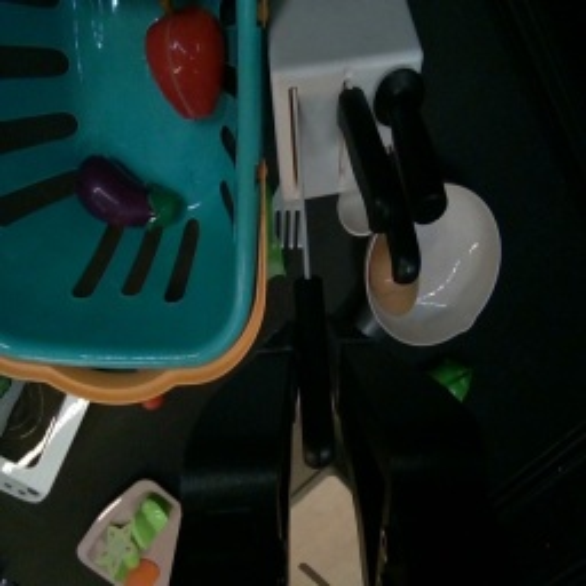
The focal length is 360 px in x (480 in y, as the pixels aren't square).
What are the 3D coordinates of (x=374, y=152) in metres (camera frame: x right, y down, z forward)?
(0.036, -0.047, 0.157)

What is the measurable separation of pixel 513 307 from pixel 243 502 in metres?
0.385

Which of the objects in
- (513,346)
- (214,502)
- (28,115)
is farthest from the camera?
(513,346)

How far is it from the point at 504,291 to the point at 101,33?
0.405 meters

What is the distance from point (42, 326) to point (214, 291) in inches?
4.23

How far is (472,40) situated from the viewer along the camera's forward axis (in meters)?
0.293

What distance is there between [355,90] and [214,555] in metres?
0.160

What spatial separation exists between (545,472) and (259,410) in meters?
0.504

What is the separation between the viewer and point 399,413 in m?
0.079

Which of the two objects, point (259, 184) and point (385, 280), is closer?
point (259, 184)

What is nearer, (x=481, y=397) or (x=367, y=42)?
(x=367, y=42)

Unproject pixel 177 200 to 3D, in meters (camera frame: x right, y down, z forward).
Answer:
(-0.099, -0.060, 0.308)

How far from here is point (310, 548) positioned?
0.327 metres

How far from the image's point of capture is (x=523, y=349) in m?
0.387

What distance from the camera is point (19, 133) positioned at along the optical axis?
24.2 centimetres

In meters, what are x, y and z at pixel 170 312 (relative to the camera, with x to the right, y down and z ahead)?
(-0.083, 0.009, 0.244)

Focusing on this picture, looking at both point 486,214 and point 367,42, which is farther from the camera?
point 486,214

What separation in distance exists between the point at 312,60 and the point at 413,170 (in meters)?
0.062

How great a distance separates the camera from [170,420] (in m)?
0.401

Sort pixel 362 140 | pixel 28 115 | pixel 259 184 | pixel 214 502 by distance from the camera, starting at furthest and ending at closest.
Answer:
1. pixel 28 115
2. pixel 259 184
3. pixel 362 140
4. pixel 214 502

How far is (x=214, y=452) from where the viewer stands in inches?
2.88

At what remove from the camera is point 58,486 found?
428 mm

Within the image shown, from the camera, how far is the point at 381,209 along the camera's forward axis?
5.87 inches
